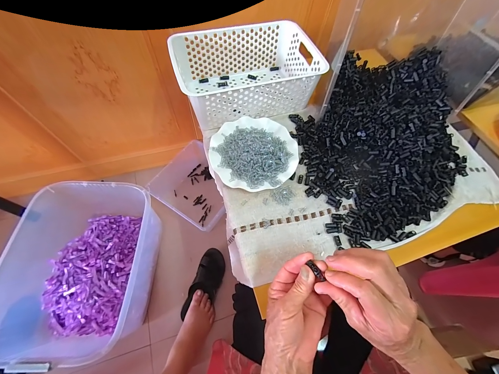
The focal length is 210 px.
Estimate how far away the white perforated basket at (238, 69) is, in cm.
50.7
